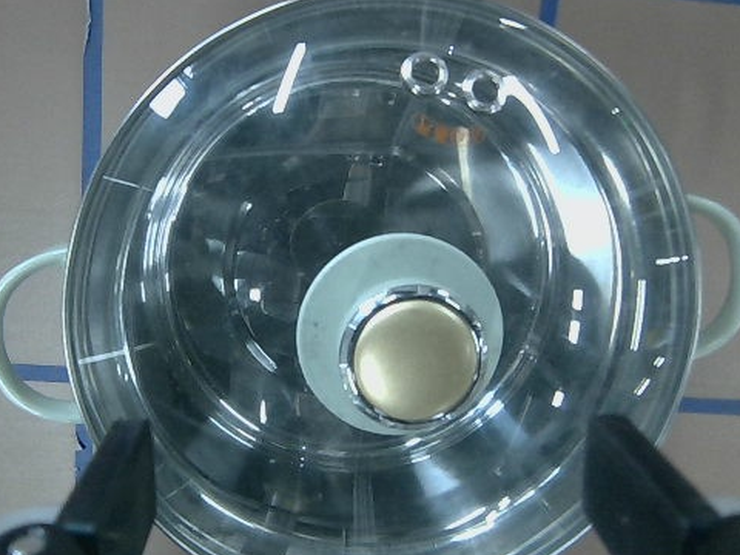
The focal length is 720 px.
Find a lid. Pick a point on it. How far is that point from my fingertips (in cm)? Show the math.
Where the fingertips would meet: at (366, 439), depth: about 15.9 cm
Lid: at (383, 239), depth: about 23.4 cm
Ahead = object depth - fingertip depth = 23.4 - 15.9 = 7.5 cm
Right of the fingertips: about 1.1 cm
Down from the fingertips: about -4.7 cm
Total distance = sqrt(ahead^2 + right^2 + down^2) = sqrt(7.5^2 + 1.1^2 + (-4.7)^2) = 8.9 cm
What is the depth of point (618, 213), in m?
0.278
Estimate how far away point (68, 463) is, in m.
0.416
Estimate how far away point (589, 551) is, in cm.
44.5
